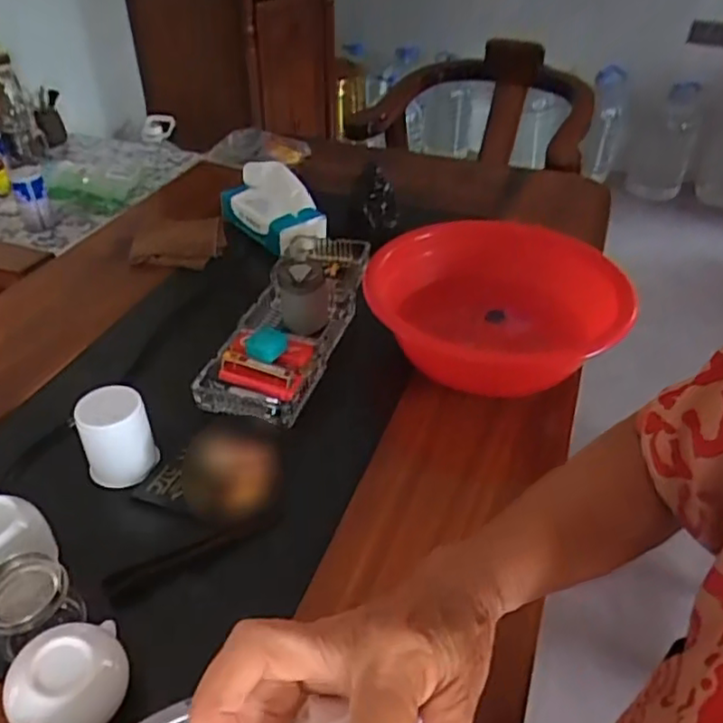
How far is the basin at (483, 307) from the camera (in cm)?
80.1
